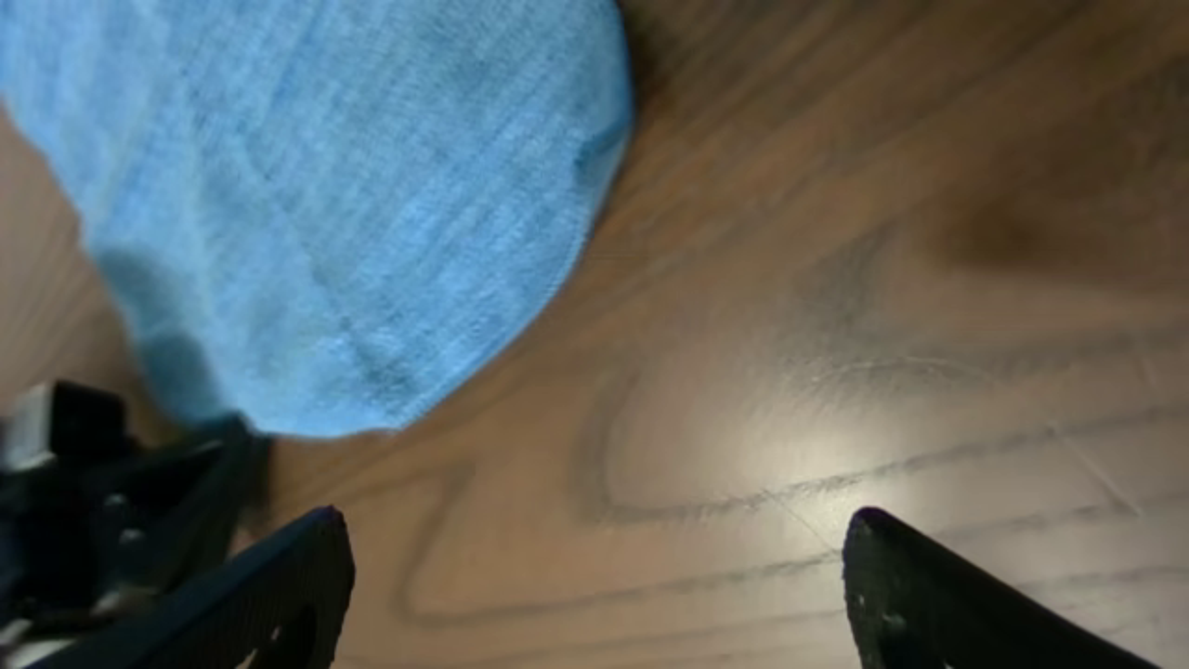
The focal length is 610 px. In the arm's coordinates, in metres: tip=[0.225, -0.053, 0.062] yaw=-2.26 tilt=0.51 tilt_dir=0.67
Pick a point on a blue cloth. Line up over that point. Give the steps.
Blue cloth: pixel (331, 160)
Going straight down, the gripper lands at: (730, 383)
Offset right in the image: about -0.142 m
Offset up in the image: about 0.053 m
Image right, in the arm's axes = (cos(yaw), sin(yaw)) = (cos(-2.26), sin(-2.26)) = (-0.636, -0.772)
Image up, in the arm's axes = (-sin(yaw), cos(yaw)) = (0.772, -0.636)
Move = offset right * image right + offset up * image up = -0.142 * (-0.636, -0.772) + 0.053 * (0.772, -0.636) = (0.131, 0.076) m
New position = tip + move = (0.225, -0.053) + (0.131, 0.076) = (0.356, 0.023) m
Distance to move = sqrt(0.131^2 + 0.076^2) = 0.151 m
Lined up before the move (within 0.02 m)? 0.151 >= 0.02, so no
